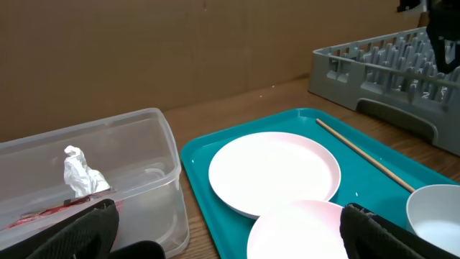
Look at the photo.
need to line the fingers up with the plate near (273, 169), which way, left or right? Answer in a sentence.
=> Compared with the jaws, the plate near (273, 169) is off to the right.
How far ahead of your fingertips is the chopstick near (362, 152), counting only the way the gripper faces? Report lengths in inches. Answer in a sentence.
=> Along where the gripper points, the separation between its tips and the chopstick near (362, 152) is 9.7 in.
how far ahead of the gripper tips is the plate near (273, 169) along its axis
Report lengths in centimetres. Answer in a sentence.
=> The forward distance from the fingertips along the tool axis to the plate near (273, 169) is 22.7 cm.
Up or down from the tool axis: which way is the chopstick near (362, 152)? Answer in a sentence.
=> For pointing at the chopstick near (362, 152), the required vertical shift in the gripper frame is down.
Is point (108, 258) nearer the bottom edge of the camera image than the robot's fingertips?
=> Yes.
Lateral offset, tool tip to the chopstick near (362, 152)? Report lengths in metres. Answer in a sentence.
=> The sideways correction needed to align the end effector with the chopstick near (362, 152) is 0.211 m to the right.
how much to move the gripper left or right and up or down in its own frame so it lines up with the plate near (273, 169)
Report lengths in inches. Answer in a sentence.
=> In the gripper frame, pointing the fingers straight at the plate near (273, 169) calls for a shift of 2.6 in to the right and 5.5 in down.
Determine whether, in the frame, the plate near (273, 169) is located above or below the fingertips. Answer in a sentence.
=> In the frame, the plate near (273, 169) is above the fingertips.
